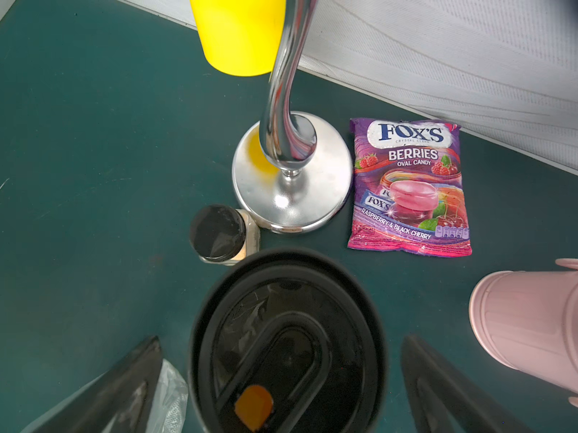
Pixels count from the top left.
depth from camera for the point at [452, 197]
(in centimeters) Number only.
28.3
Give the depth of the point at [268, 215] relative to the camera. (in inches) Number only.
11.0
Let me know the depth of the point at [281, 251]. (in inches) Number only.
4.4
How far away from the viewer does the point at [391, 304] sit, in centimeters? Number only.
28.2
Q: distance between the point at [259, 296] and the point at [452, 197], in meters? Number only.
0.269
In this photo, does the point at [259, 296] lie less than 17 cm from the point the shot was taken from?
Yes
